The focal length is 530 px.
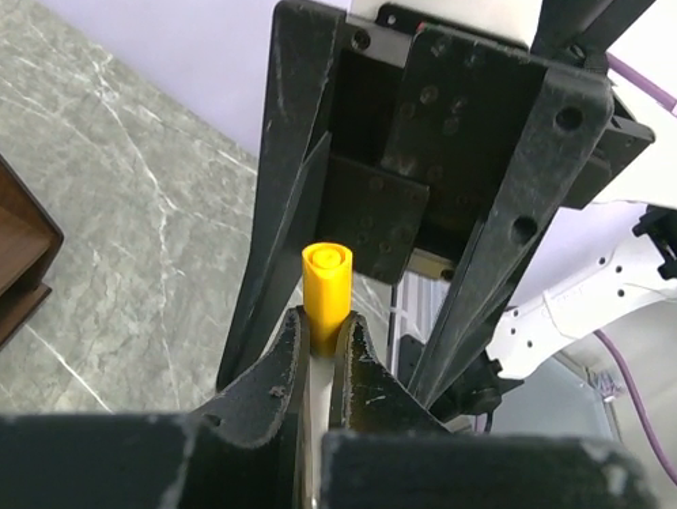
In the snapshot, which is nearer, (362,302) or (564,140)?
(564,140)

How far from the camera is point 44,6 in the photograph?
66.4 cm

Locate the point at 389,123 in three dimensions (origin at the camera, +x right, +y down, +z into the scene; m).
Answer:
(0.018, -0.045, 0.183)

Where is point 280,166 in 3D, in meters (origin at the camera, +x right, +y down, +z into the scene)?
(-0.018, -0.027, 0.165)

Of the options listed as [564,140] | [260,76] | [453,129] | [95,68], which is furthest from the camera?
[260,76]

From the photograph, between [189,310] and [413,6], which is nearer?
[413,6]

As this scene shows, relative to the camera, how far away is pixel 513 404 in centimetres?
81.5

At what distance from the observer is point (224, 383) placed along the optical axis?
0.157 meters

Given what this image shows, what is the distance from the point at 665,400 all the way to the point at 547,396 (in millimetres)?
450

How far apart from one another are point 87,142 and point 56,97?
65 millimetres

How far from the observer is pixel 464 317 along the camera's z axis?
0.154 metres

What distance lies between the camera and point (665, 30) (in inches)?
23.18

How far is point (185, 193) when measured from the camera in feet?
2.066

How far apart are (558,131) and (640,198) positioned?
0.758 feet

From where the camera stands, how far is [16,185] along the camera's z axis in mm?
367

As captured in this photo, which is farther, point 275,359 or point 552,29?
point 552,29

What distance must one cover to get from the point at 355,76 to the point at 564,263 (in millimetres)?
767

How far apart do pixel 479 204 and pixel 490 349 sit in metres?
0.403

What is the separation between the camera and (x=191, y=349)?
1.682 feet

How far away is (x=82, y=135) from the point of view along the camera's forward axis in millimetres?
581

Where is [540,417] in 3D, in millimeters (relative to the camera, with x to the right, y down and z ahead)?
(328, 264, 848)

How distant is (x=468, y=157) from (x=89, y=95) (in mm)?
577

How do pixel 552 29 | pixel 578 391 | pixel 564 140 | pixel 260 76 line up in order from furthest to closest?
pixel 578 391 > pixel 260 76 > pixel 552 29 > pixel 564 140
